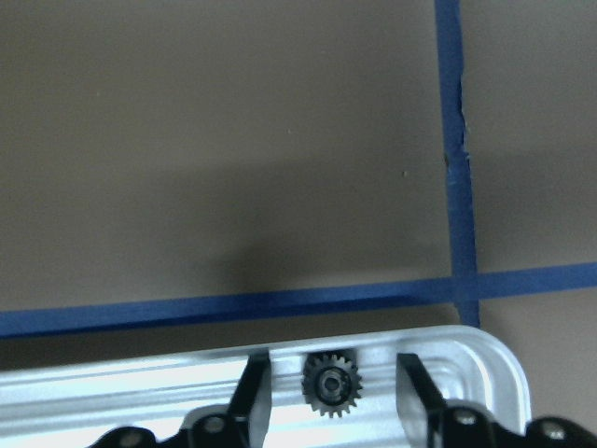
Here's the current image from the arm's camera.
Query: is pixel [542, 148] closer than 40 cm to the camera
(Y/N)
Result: Y
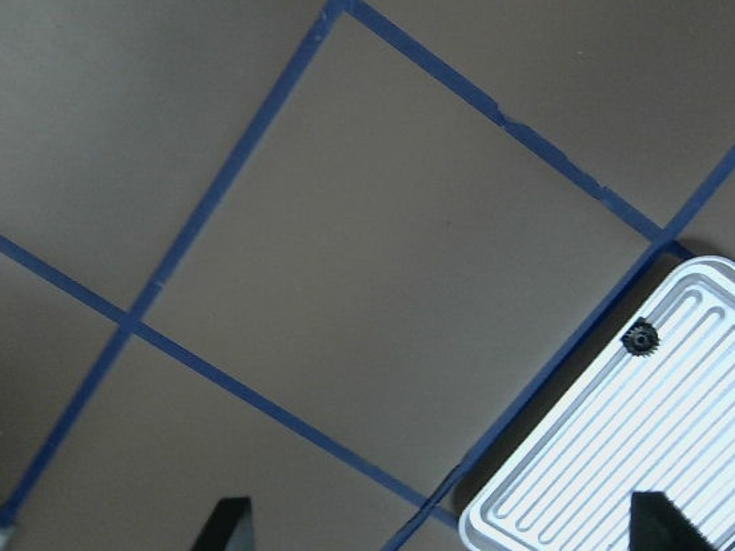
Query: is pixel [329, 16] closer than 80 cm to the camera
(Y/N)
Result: Y
